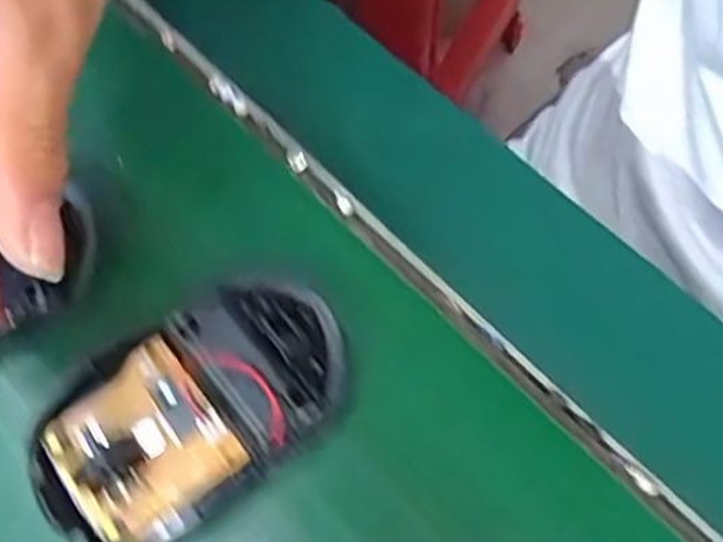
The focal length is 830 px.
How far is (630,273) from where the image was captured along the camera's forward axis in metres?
0.286

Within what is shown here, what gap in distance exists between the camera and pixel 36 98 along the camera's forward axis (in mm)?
184

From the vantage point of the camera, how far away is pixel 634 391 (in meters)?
0.279

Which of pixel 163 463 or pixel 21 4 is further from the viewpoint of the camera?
pixel 163 463

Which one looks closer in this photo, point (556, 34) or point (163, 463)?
point (163, 463)

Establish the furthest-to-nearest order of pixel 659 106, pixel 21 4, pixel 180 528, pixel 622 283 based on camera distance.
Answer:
1. pixel 659 106
2. pixel 622 283
3. pixel 180 528
4. pixel 21 4

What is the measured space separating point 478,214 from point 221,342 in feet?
0.342

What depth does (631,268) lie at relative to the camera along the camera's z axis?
0.939 feet

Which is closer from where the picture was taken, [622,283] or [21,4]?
[21,4]

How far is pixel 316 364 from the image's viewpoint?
242 mm

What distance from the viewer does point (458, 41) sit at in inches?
40.79

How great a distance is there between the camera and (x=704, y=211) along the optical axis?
1.158ft

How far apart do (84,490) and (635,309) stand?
18.4cm

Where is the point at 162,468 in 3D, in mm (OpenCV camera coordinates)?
(-57, 57, 232)

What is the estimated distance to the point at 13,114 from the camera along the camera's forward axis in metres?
0.181

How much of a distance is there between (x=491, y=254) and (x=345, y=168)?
5.9 cm

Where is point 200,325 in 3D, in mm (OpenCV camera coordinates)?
(-49, 17, 246)

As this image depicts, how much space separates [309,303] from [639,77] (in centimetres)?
19.8

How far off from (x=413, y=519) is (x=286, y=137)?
133mm

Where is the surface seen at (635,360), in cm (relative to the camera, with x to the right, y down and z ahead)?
(8.8, 2.9, 28.0)

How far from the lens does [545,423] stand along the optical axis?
0.837ft

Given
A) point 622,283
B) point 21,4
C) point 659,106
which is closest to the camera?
point 21,4

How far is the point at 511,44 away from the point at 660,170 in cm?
89.8
